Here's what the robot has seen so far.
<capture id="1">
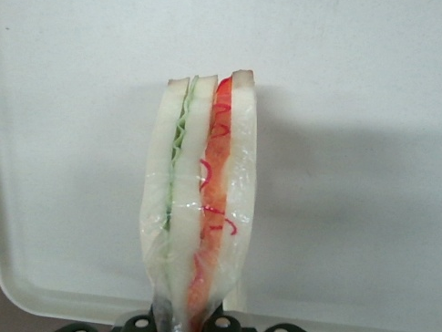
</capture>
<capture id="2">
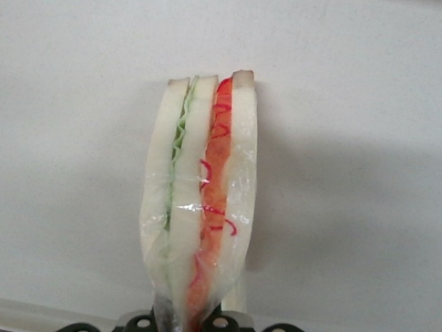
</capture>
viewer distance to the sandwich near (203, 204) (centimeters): 13.7
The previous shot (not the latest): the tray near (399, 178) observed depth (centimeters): 23.5
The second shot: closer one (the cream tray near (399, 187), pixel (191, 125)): pixel (191, 125)
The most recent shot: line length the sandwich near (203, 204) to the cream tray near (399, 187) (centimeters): 13.8
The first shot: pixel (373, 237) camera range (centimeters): 24.8
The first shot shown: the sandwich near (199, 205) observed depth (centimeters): 13.5
